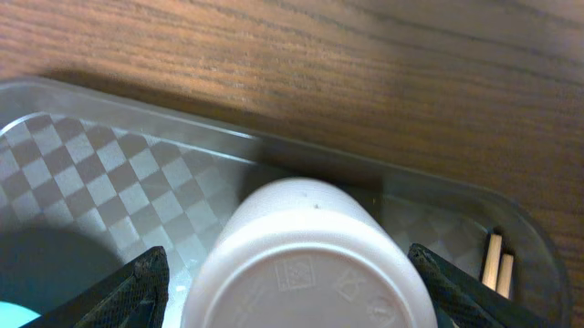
| lens-to-pixel (319, 103) distance (m) | 0.15 |
| pixel (369, 155) z distance from camera (m) | 0.15 |
| closer to camera (pixel (241, 111) vs pixel (401, 273)) | pixel (401, 273) |
| range pixel (401, 273) to pixel (464, 237) (m) | 0.10 |
